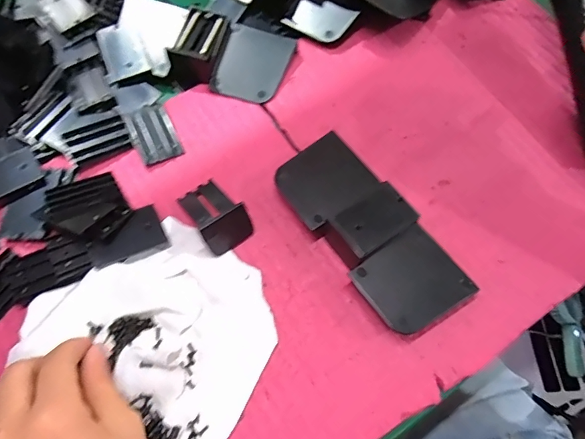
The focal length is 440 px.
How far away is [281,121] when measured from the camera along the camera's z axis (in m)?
0.394

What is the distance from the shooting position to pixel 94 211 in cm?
32.5

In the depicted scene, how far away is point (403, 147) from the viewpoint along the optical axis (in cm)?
38.5

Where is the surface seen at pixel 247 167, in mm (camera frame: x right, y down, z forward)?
(-38, -44, 374)

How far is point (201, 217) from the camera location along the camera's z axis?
0.341 meters

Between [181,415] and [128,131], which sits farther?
[128,131]

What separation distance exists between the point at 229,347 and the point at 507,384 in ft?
1.207

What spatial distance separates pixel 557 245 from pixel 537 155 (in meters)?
0.083

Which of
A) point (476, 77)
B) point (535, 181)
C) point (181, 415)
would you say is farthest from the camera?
point (476, 77)

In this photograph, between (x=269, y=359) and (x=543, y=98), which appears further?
(x=543, y=98)

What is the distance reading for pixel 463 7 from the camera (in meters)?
0.452

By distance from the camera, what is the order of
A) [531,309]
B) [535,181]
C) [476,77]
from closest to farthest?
[531,309] → [535,181] → [476,77]

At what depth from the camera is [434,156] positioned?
380mm

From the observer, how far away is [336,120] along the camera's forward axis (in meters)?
0.394

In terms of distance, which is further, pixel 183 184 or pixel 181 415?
pixel 183 184

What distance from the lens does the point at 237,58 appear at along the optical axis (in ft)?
1.332

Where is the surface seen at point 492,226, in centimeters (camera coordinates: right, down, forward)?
(15.9, 0.6, 35.4)

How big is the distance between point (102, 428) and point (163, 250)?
134 mm

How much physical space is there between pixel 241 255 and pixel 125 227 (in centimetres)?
9.0

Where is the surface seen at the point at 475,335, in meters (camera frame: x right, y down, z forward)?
(0.132, 0.084, 0.320)

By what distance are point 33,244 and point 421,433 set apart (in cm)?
44.7

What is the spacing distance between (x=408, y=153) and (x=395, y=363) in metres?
0.175

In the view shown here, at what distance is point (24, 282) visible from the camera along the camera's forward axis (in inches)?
12.46
